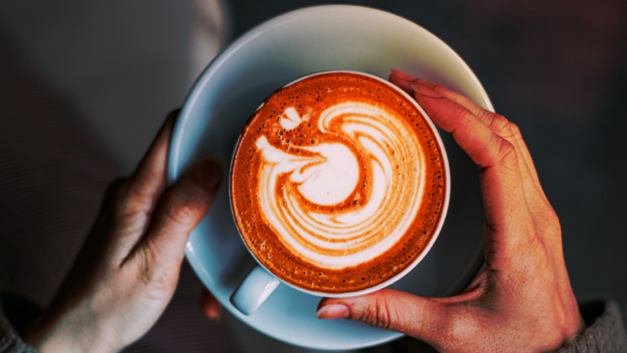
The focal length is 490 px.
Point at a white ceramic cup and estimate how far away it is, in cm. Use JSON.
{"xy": [270, 281], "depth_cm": 20.8}
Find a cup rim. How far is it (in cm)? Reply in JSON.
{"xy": [444, 203], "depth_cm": 20.3}
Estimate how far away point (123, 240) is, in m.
0.251
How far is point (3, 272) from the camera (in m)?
0.286
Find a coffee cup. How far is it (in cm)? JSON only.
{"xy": [336, 188], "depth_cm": 21.2}
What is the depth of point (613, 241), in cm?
32.0
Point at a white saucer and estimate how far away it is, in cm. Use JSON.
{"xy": [291, 63], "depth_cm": 23.5}
